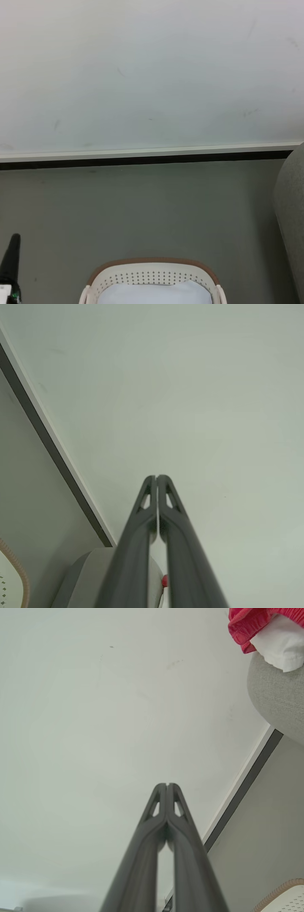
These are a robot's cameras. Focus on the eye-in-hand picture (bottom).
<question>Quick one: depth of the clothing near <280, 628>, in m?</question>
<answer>Approximately 0.224 m.</answer>
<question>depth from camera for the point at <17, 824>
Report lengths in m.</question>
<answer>About 0.783 m.</answer>
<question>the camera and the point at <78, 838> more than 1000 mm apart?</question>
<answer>no</answer>
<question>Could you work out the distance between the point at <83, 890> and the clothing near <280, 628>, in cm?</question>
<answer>Somewhere around 117.8 cm.</answer>
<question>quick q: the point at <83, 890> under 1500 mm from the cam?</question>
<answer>yes</answer>
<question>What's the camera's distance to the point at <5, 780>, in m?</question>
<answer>0.706 m, roughly.</answer>
